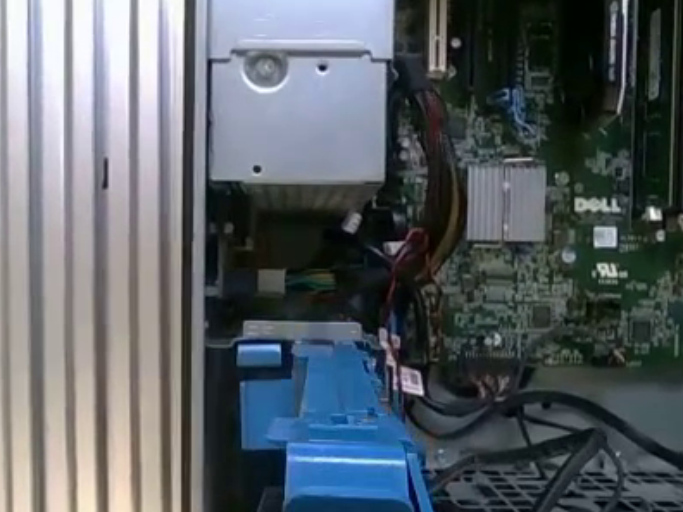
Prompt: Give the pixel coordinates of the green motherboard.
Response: (557, 228)

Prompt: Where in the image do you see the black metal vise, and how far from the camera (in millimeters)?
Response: The camera can't see the black metal vise from here.

